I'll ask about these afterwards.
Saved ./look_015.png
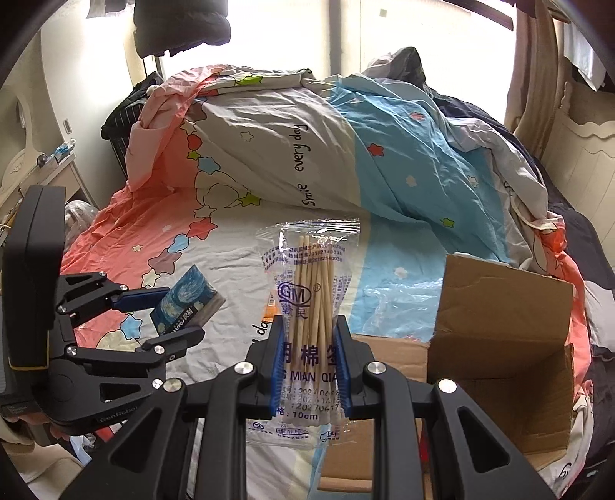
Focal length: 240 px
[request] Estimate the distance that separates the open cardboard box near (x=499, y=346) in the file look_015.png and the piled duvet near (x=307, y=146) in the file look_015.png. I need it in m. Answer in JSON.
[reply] {"result_m": 0.493}
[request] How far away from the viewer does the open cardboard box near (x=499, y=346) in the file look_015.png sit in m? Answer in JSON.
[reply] {"result_m": 0.191}
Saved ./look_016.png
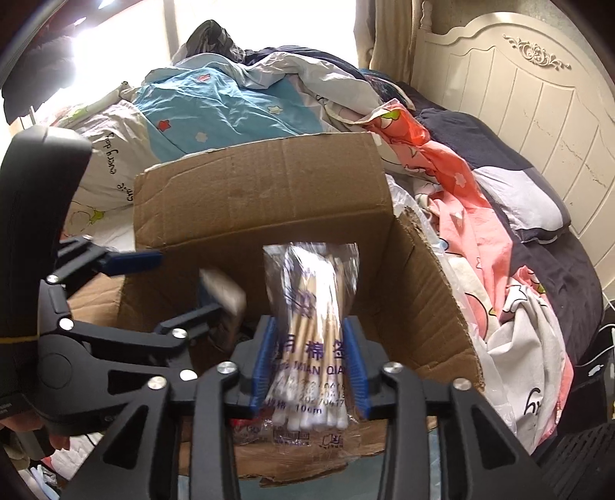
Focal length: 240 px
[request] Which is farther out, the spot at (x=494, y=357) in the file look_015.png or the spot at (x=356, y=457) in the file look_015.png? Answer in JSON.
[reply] {"result": "spot at (x=494, y=357) in the file look_015.png"}
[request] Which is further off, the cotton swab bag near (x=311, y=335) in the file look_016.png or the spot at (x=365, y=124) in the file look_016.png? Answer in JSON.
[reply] {"result": "spot at (x=365, y=124) in the file look_016.png"}
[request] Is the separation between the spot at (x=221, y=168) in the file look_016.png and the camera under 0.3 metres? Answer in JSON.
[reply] {"result": true}
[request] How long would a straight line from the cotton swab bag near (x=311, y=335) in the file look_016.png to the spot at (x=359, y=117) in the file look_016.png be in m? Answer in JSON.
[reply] {"result_m": 0.470}
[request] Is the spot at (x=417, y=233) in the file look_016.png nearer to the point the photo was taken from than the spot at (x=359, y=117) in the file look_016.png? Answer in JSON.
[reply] {"result": true}
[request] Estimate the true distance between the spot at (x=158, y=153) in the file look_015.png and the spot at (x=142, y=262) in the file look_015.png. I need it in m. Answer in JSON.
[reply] {"result_m": 0.302}
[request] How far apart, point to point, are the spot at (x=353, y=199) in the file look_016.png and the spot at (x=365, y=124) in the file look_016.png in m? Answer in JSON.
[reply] {"result_m": 0.336}
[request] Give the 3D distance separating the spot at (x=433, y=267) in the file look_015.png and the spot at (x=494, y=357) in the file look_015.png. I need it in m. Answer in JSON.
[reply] {"result_m": 0.254}
